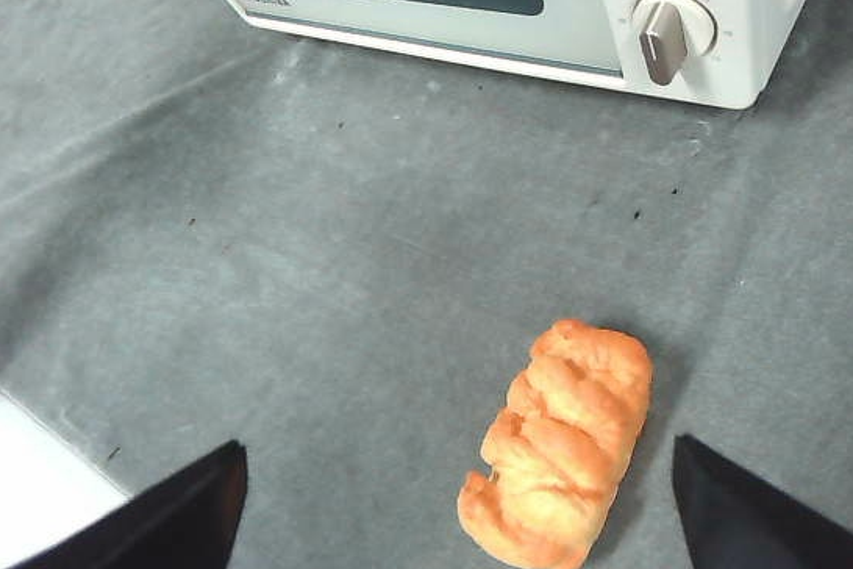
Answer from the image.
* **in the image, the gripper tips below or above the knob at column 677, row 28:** Below.
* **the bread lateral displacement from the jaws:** Right: 4.0cm.
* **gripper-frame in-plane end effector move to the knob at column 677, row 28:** Right: 8.9cm, up: 6.8cm.
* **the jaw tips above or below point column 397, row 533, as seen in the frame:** Above.
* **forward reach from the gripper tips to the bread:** 13.9cm.
